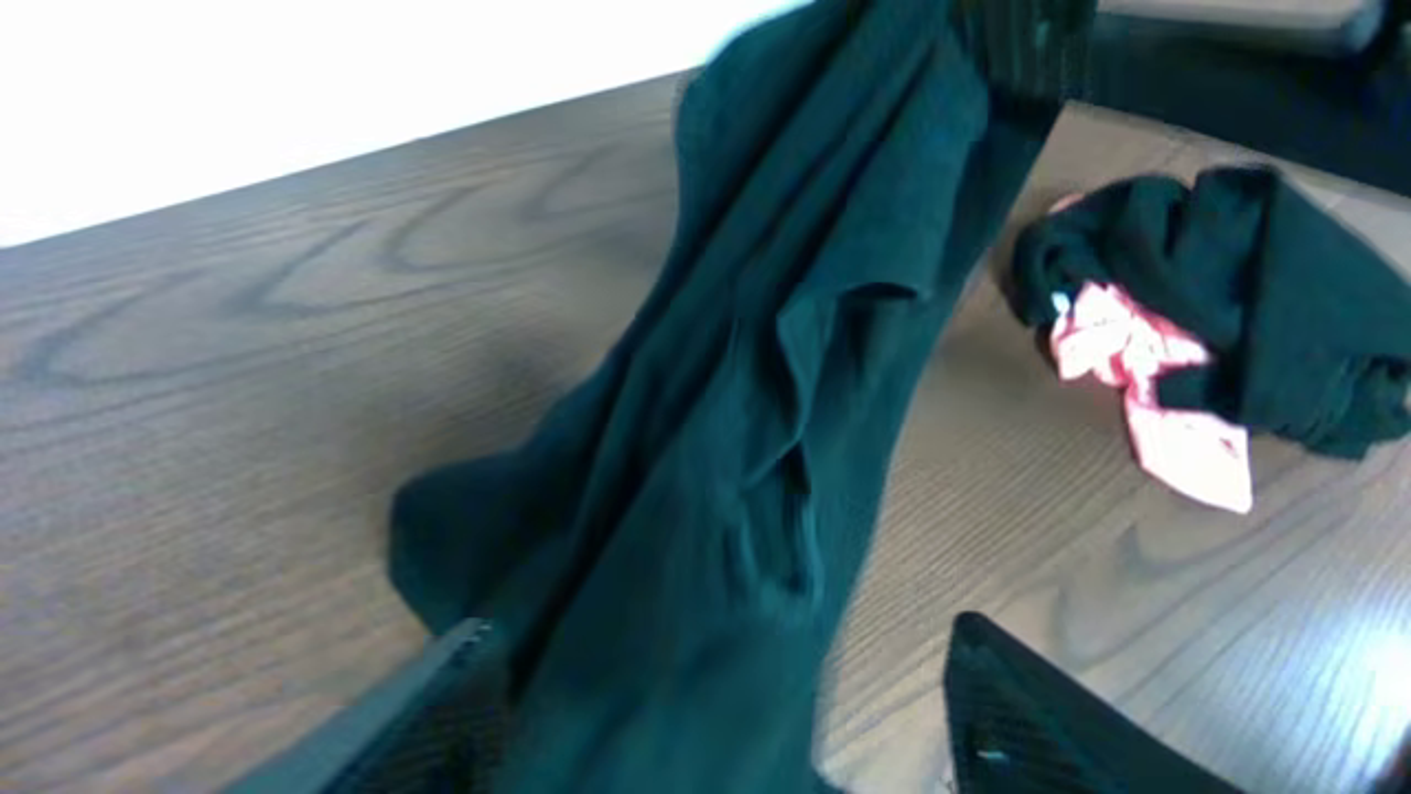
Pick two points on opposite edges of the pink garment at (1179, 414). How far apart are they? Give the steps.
Physical size ≈ 19.3 cm
Endpoints: (1076, 298), (1251, 496)
Size in the image = √((1251 − 1076)² + (496 − 298)²) = 264 px
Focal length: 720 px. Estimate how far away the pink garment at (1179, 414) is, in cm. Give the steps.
Depth = focal length × physical size ÷ size in the image = 720 × 19.3 ÷ 264 = 52.6 cm
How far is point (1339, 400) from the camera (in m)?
0.51
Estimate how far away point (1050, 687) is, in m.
0.07
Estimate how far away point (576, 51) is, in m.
0.58
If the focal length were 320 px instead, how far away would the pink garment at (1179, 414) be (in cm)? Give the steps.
Depth = focal length × physical size ÷ size in the image = 320 × 19.3 ÷ 264 = 23.4 cm
